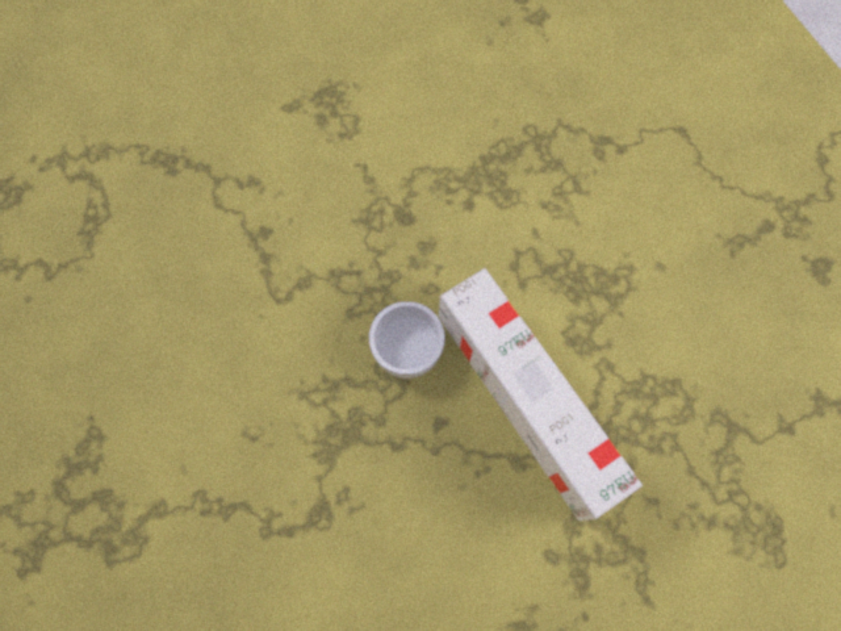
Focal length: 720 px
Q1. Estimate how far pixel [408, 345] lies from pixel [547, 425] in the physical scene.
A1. about 0.106 meters

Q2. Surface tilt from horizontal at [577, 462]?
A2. about 0°

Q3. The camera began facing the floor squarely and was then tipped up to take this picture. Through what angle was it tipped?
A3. about 17°

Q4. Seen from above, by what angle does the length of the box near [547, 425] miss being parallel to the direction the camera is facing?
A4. about 34°

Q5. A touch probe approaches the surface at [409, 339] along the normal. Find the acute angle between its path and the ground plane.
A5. about 90°

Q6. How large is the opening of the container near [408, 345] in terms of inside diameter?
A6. about 0.041 meters

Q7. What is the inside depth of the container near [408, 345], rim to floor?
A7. about 0.018 meters

